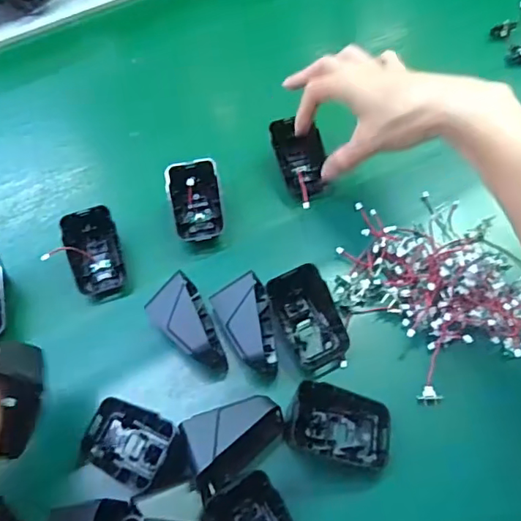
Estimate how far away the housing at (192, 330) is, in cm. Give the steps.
Opposite edges: (154, 294), (228, 369)
Actual size ≈ 7.7 cm
Apparent size = √((228 - 154)² + (369 - 294)²) = 105 px
Focal length ≈ 530 px
Distance = focal length × actual size / apparent size = 530 × 7.7 / 105 = 38.9 cm
